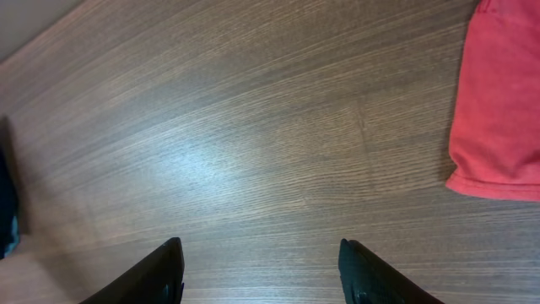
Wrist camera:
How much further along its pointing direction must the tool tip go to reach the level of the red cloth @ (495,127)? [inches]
about 6.1 inches

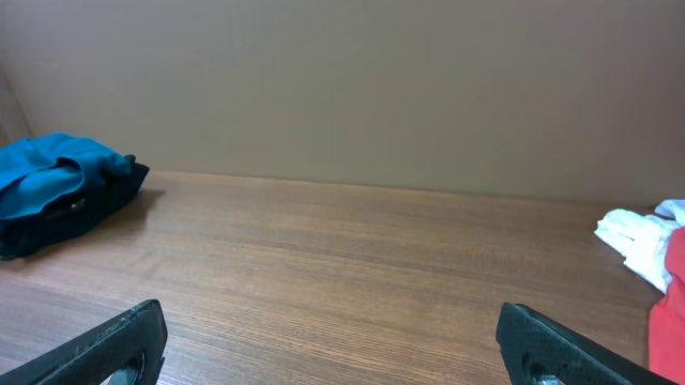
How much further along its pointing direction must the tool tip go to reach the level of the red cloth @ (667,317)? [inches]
about 7.1 inches

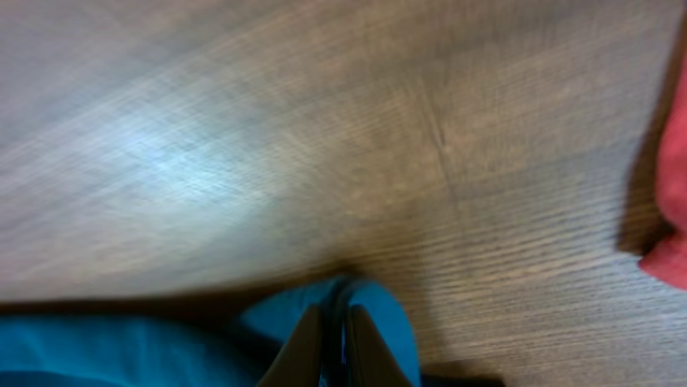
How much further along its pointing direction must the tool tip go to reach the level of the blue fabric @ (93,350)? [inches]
about 3.0 inches

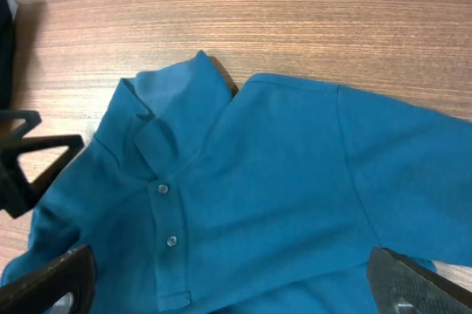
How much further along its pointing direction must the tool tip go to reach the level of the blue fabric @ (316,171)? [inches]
about 7.2 inches

